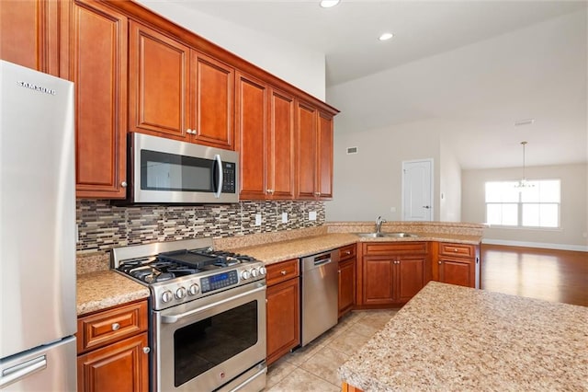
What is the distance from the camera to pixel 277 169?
2.62 m

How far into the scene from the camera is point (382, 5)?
2.58 metres

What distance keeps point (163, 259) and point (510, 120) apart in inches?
273

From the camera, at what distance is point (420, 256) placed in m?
3.34

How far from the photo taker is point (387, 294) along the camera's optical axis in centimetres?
330

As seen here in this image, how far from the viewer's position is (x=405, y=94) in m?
5.15

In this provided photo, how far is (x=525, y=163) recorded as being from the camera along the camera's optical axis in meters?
8.11

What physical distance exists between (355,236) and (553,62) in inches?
154

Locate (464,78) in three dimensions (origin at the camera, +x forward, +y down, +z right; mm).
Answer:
(4527, -1917, 2789)

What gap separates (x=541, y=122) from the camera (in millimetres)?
5738

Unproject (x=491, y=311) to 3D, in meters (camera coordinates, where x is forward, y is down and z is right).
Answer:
(1.07, 0.45, 0.77)

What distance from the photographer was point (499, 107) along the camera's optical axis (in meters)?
5.30

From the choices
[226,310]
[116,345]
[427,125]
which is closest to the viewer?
[116,345]

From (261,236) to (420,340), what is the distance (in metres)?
2.03

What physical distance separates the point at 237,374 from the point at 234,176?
1357mm

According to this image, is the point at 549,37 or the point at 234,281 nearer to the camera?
the point at 234,281

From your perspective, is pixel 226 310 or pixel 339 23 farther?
pixel 339 23

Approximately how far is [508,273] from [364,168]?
3.63 metres

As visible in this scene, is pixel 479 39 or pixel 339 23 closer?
pixel 339 23

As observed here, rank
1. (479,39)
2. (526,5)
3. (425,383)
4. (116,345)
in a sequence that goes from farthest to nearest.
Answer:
(479,39)
(526,5)
(116,345)
(425,383)

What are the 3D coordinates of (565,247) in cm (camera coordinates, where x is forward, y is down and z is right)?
(783, 147, 769)

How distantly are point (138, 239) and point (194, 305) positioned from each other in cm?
74

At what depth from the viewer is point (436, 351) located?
779 millimetres
